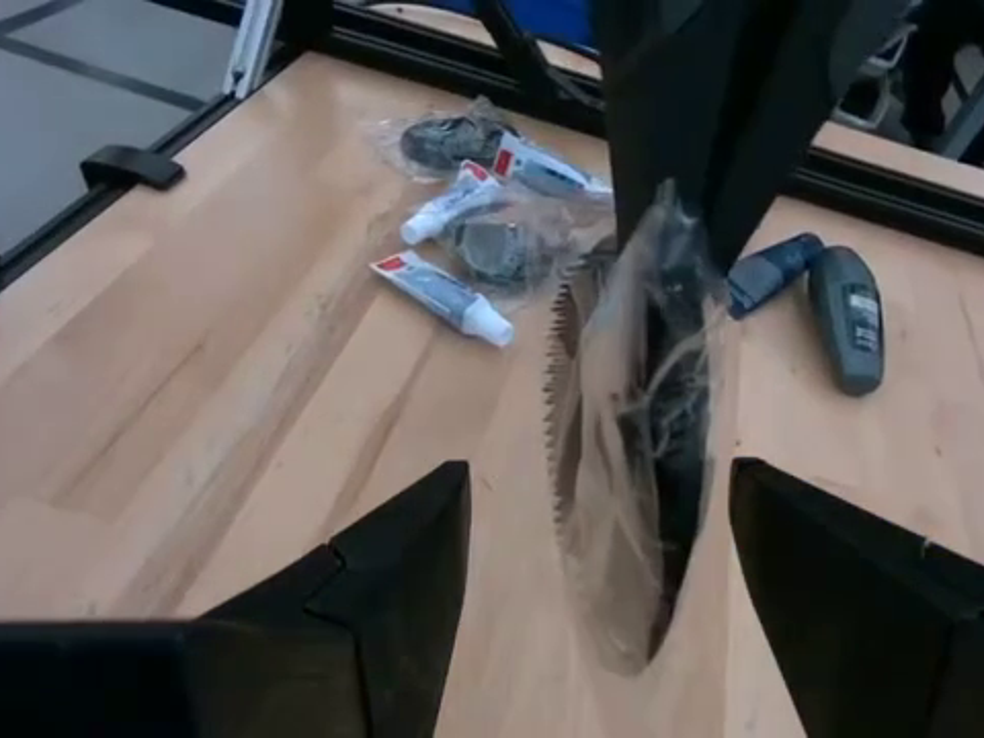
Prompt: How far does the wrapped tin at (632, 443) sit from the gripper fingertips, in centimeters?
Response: 1.6 cm.

